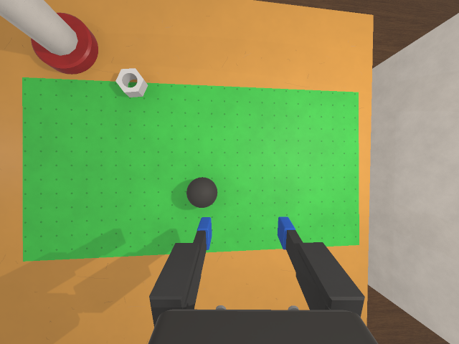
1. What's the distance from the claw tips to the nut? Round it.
12 inches
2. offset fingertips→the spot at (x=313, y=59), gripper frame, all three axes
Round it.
right 6 inches, up 9 inches, forward 9 inches
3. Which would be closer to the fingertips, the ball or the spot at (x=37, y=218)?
the ball
